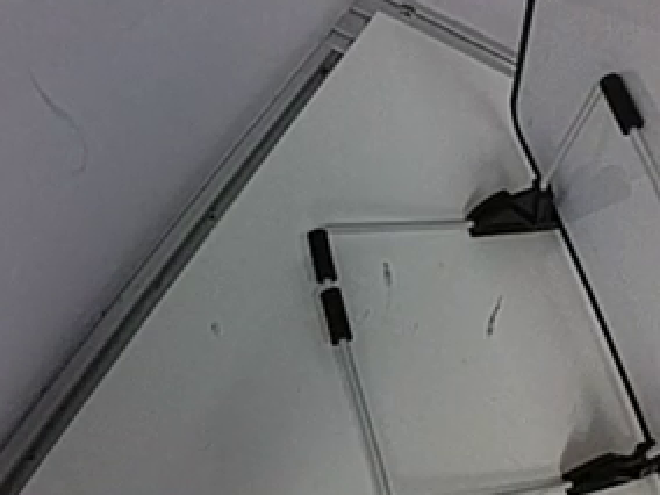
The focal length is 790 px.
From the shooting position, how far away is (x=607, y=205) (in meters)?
0.372

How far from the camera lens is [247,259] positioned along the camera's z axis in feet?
1.363

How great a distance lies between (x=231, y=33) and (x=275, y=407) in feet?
0.601

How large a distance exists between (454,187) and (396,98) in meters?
0.074

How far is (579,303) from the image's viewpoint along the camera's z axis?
0.444 metres

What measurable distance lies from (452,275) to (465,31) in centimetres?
22.8

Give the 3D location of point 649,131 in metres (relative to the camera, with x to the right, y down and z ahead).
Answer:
(0.131, -0.046, 0.304)

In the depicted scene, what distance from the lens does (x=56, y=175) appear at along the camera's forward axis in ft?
0.933

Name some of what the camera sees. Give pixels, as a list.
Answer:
- wire stand [338, 317]

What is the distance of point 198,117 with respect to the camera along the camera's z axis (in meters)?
0.390

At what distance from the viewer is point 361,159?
1.540ft

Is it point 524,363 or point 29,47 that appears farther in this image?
point 524,363

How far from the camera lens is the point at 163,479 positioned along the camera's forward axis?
0.342 m

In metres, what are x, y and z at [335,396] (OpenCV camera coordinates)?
(0.003, 0.072, 0.382)

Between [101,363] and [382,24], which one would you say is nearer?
[101,363]

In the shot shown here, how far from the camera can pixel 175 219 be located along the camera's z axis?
422 millimetres

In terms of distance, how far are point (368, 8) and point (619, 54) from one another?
0.916 ft

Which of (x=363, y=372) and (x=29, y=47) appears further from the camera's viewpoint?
(x=363, y=372)
